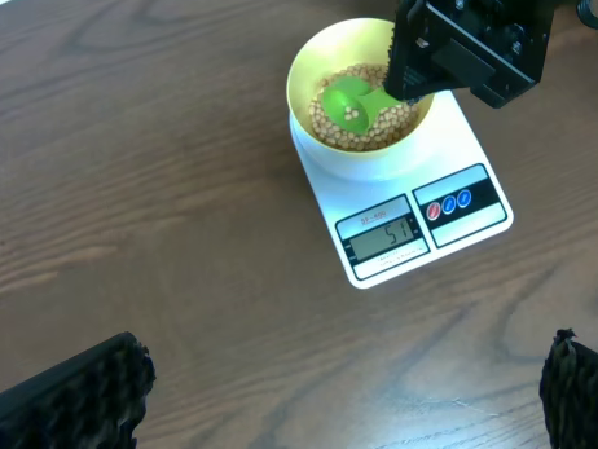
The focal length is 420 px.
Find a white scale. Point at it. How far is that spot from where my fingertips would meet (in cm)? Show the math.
Where the fingertips would meet: at (345, 365), depth: about 9.5 cm
White scale: at (403, 220), depth: about 36.3 cm
Forward = object depth - fingertip depth = 36.3 - 9.5 = 26.8 cm
Right of the fingertips: about 4.7 cm
Down from the fingertips: about -3.0 cm
Straight-line distance = sqrt(forward^2 + right^2 + down^2) = sqrt(26.8^2 + 4.7^2 + (-3.0)^2) = 27.4 cm
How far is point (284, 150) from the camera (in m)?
0.410
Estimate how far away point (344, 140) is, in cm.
35.4
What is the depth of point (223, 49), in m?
0.448
